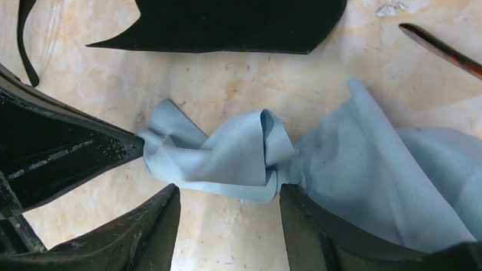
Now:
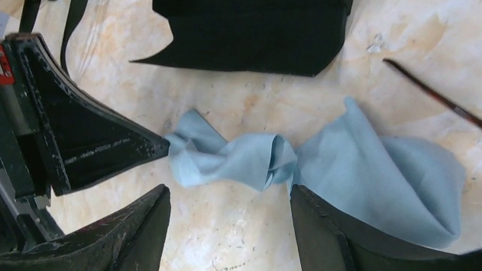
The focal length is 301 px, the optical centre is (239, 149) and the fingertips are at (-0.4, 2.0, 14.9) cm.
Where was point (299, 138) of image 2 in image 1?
[293, 132]
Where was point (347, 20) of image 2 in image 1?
out of view
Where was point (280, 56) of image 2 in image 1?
[265, 27]
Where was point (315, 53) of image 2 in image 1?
[309, 22]
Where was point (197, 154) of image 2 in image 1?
[177, 151]
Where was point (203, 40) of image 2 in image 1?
[173, 14]
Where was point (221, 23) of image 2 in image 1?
out of view
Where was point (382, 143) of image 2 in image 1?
[400, 137]
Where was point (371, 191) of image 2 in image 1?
[388, 201]
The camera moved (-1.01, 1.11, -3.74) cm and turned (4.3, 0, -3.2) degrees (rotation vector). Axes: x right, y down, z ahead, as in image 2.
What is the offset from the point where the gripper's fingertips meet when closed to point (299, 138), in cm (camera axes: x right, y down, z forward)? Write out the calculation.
Match in image 1: (293, 132)
Lens distortion: small
Corrected for the turn = (293, 132) rotated by (-4.3, 0, 3.2) degrees = (293, 158)
Shift in y = 158 - 138 = 20 px
Pixels from centre = 158 - 149 = 9 px
Depth = (focal length * move down - pixels from centre * move ahead) / shift = (301 * 1.11 - 9 * (-3.74)) / 20 = (334.11 - (-33.66)) / 20 = 367.77 / 20 = 18.4 cm
Right of the camera = (x - centre x) * depth / focal length = (299 - 239) * 18.4 / 301 = 3.7 cm
Down from the camera = (y - centre y) * depth / focal length = (138 - 149) * 18.4 / 301 = -0.7 cm
Offset = (right, down, depth) - fingertips = (3.7, -0.7, 18.4) - (-0.4, 2.0, 14.9) = (4.1, -2.7, 3.5) cm
Between the fingers? no
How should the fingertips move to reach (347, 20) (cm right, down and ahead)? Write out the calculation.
Match in image 1: out of view, so can't triangulate
Depth by eye ~ 18.5 cm
Right of the camera = (x - centre x) * depth / focal length = (347 - 239) * 18.5 / 301 = 6.6 cm
Down from the camera = (y - centre y) * depth / focal length = (20 - 149) * 18.5 / 301 = -7.9 cm
Offset = (right, down, depth) - fingertips = (6.6, -7.9, 18.5) - (-0.4, 2.0, 14.9) = (7.0, -9.9, 3.6) cm
Between the fingers? no
